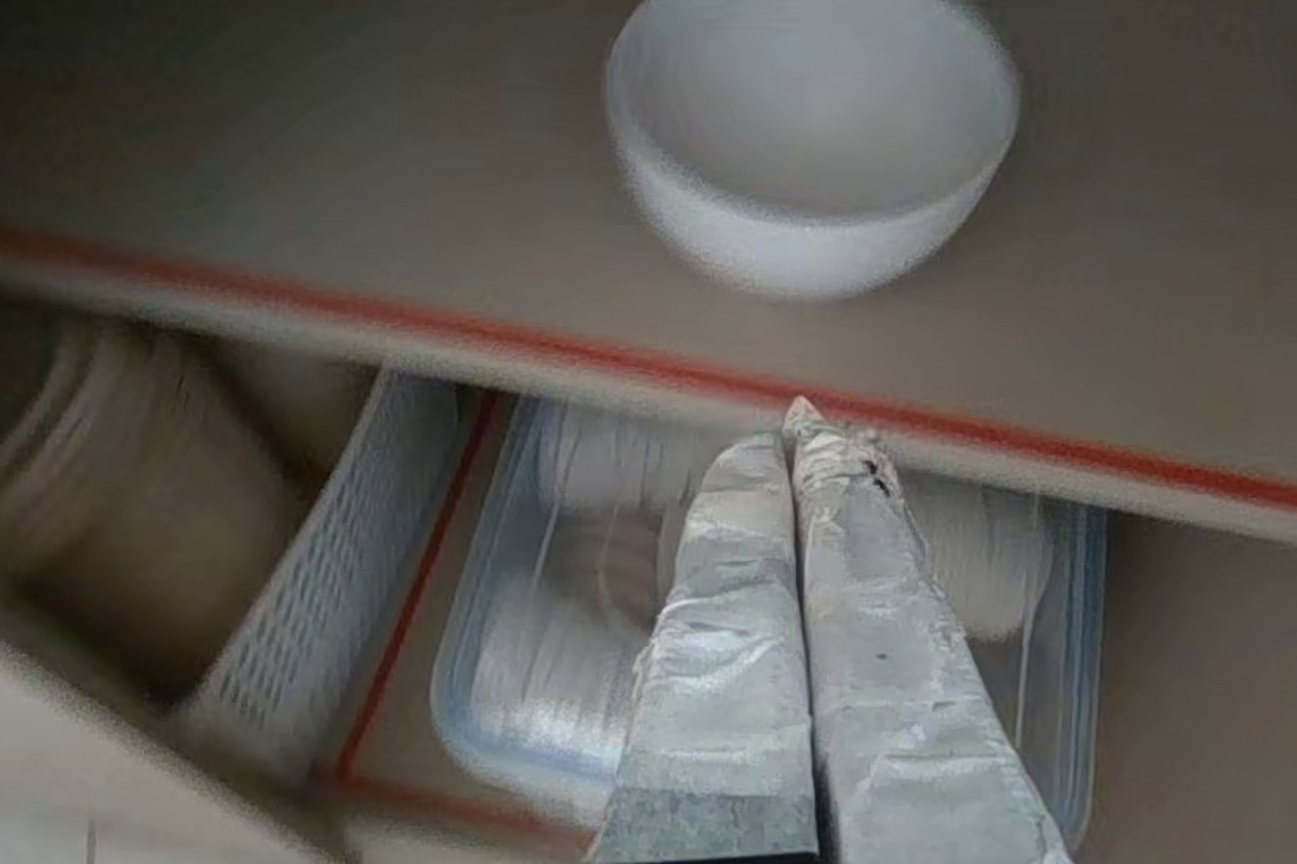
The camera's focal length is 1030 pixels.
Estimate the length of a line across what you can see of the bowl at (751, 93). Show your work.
Physical span ≈ 12.0 cm
Edge pixels: (623, 29), (973, 204)
Span in the image = √((973 − 623)² + (204 − 29)²) = 391 px
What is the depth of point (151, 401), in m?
0.44
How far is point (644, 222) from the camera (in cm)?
35.6
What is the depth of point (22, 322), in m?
0.41
